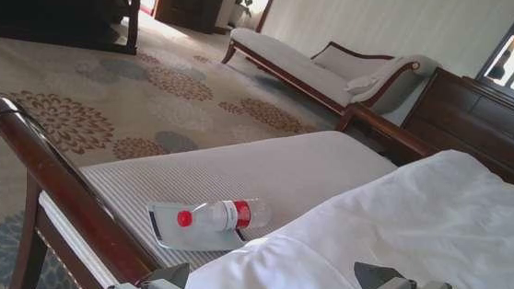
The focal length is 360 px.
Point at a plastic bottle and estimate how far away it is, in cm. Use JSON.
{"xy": [215, 216], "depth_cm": 74.0}
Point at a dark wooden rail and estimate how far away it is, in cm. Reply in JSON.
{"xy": [59, 181], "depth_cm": 51.0}
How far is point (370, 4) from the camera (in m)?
3.531
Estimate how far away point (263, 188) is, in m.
1.019
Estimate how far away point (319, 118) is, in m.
3.503
